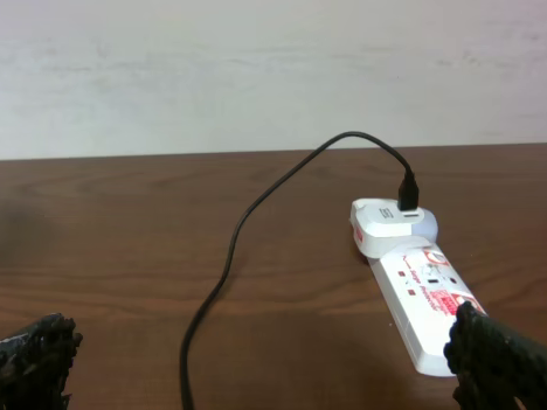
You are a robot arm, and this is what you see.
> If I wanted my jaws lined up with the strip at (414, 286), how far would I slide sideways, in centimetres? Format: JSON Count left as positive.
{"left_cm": -13}
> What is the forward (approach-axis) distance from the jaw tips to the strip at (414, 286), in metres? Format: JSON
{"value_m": 0.18}
